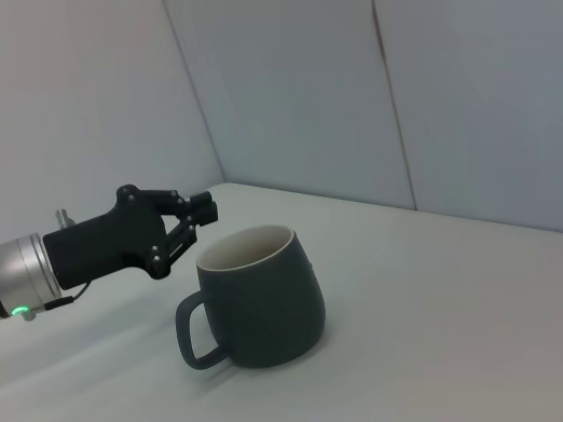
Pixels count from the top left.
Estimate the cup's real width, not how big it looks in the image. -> I'd estimate 11.4 cm.
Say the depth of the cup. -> Its depth is about 47.7 cm.
